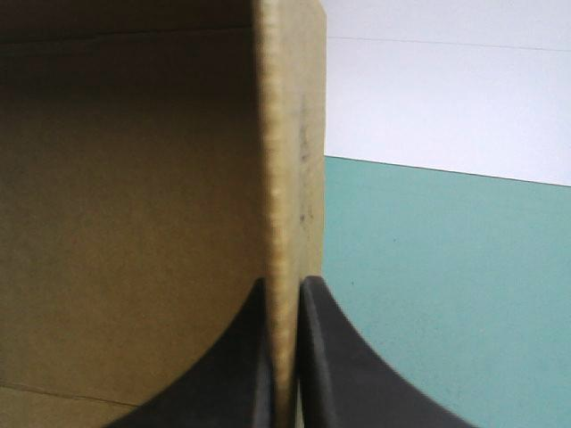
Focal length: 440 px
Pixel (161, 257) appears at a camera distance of 19.9 cm.
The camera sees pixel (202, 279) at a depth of 19.7 cm.
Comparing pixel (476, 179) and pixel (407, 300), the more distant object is pixel (476, 179).
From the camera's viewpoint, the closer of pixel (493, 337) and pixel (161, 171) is pixel (161, 171).
